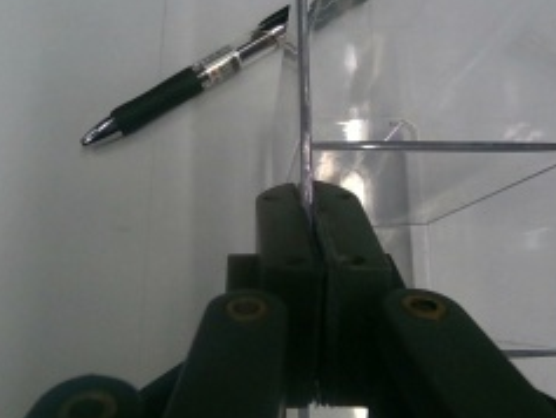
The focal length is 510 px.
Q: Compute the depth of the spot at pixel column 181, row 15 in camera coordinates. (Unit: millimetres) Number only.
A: 223
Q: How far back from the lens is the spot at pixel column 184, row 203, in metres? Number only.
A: 0.206
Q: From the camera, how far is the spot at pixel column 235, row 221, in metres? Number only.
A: 0.206
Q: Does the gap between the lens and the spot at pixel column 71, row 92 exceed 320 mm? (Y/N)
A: N
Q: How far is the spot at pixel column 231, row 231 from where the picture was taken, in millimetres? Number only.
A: 205
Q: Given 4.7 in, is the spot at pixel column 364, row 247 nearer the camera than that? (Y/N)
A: Y
